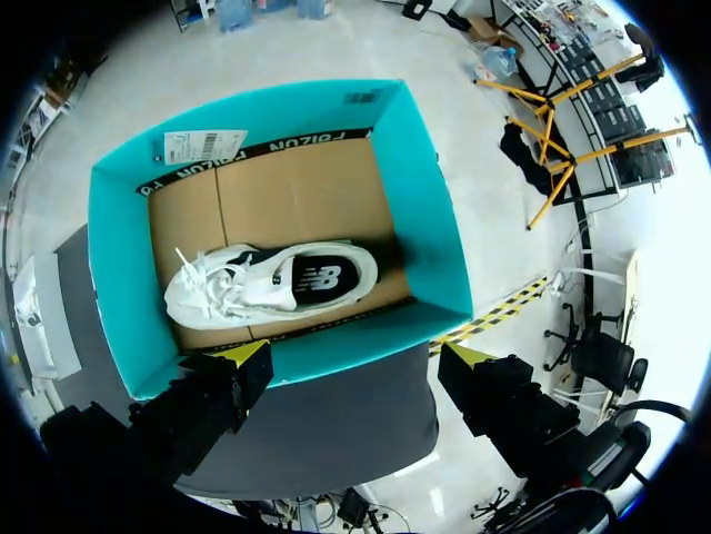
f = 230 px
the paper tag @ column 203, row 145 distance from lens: 9.0 in
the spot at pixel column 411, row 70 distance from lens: 49.4 in
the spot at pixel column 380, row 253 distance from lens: 14.0 in
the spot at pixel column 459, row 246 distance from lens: 8.5 in
